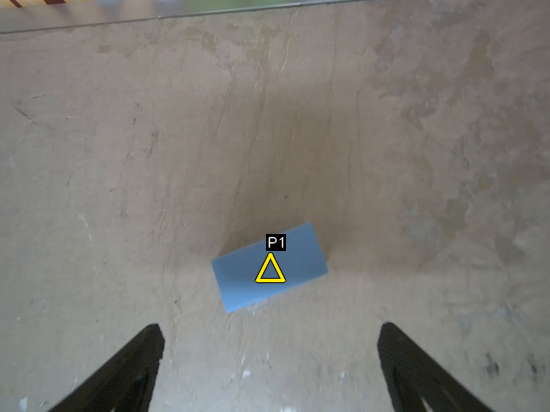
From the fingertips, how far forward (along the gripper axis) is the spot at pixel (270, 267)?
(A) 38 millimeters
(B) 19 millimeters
A
